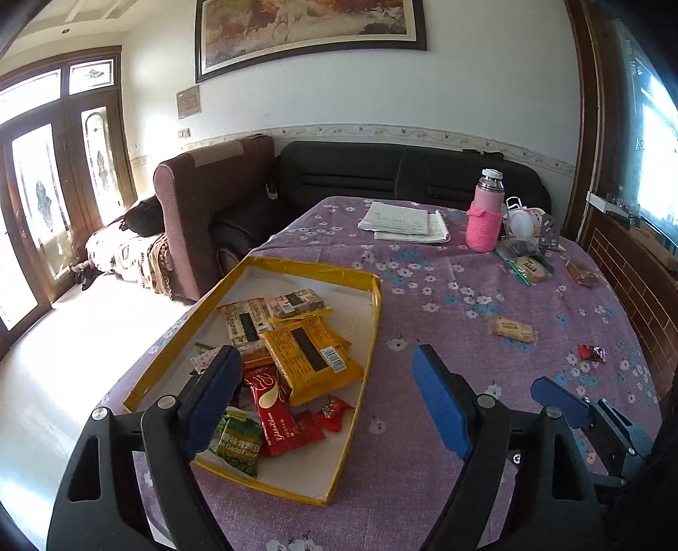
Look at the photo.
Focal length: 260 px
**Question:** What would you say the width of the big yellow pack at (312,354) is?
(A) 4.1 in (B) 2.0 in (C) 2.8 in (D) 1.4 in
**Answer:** (C)

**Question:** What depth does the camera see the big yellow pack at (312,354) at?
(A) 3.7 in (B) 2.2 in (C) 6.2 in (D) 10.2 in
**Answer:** (D)

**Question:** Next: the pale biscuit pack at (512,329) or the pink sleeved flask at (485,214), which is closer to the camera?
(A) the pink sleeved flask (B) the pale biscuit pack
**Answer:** (B)

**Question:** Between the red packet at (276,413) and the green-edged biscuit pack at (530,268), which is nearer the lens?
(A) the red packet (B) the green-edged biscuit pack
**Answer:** (A)

